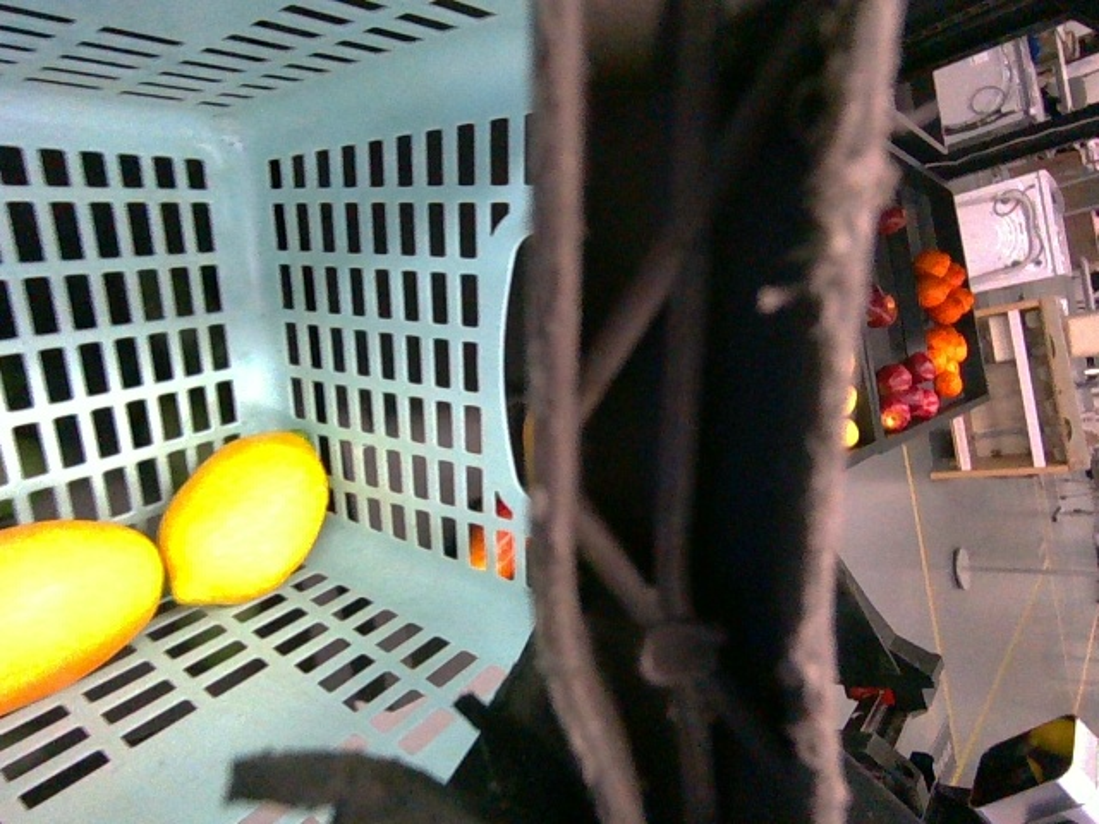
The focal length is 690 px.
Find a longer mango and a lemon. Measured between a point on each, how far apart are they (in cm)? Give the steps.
Longer mango: at (60, 601), depth ≈ 23.8 cm
Lemon: at (246, 517), depth ≈ 28.7 cm
Gap in the image plane ≈ 4.9 cm
Depth gap = 28.7 - 23.8 = 4.9 cm
Straight-line distance = √(gap in the image plane² + depth gap²) = √(4.9² + 4.9²) = 6.9 cm
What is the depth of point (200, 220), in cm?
30.1
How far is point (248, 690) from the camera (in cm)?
25.6
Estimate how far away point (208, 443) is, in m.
0.317
